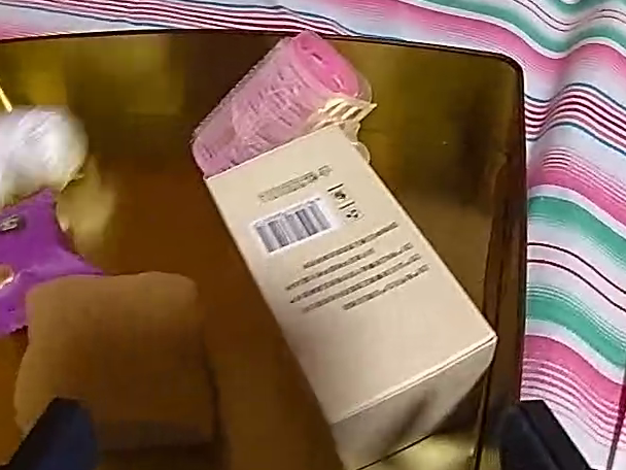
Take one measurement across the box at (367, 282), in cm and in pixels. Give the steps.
Real size ≈ 5.0 cm
Endpoints: (279, 326), (432, 250)
Apparent size = √((432 − 279)² + (326 − 250)²) = 171 px
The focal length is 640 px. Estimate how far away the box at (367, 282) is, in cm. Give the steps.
Depth = focal length × real size ÷ apparent size = 640 × 5.0 ÷ 171 = 18.7 cm
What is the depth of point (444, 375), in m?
0.17
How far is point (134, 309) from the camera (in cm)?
21.2
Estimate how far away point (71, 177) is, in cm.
29.8
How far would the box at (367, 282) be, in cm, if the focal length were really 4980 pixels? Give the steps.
Depth = focal length × real size ÷ apparent size = 4980 × 5.0 ÷ 171 = 145.6 cm
